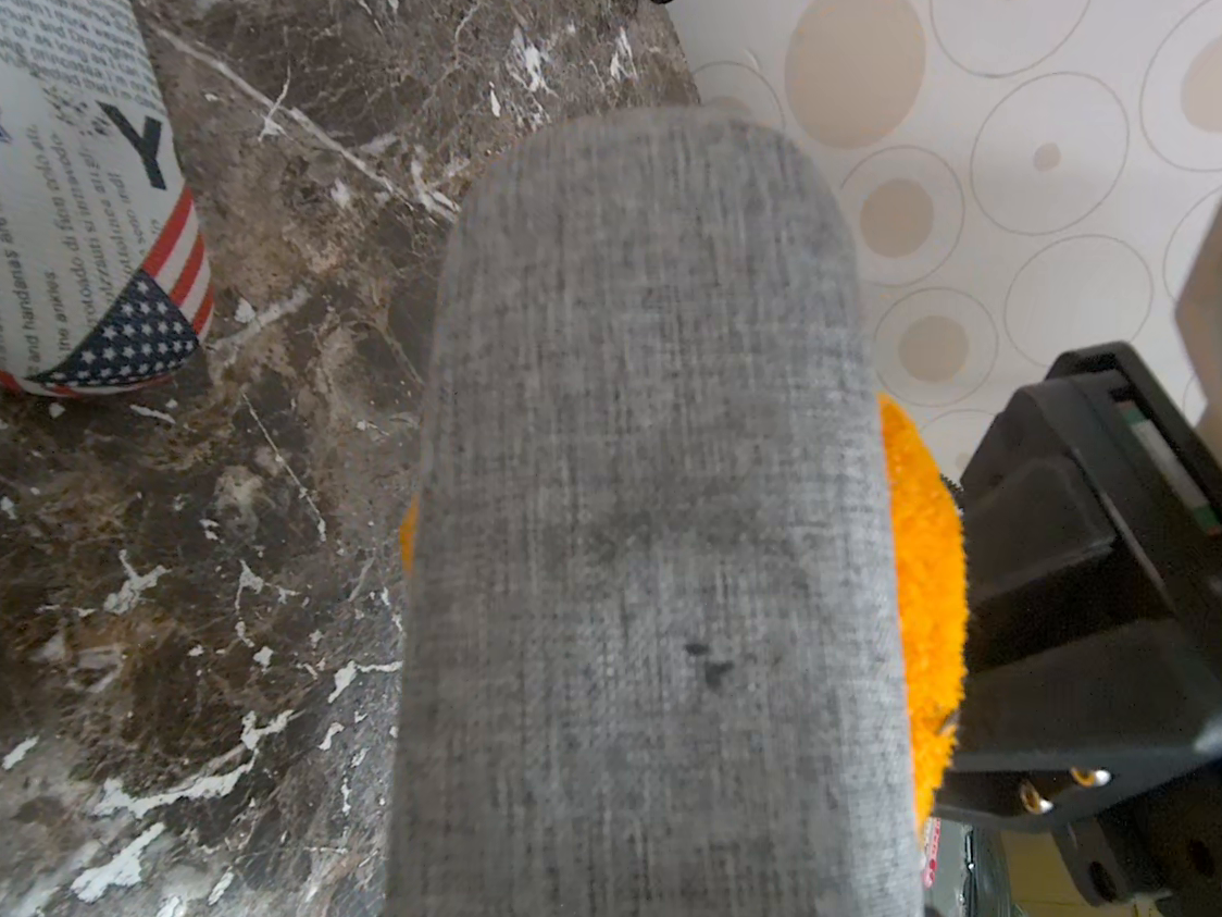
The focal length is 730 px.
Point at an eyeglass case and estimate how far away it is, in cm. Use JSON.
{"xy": [648, 615], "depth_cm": 8.0}
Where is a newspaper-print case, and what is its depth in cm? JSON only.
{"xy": [16, 141], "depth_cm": 14.3}
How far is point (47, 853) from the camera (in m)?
0.159
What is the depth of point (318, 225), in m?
0.242
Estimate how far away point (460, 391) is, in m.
0.089
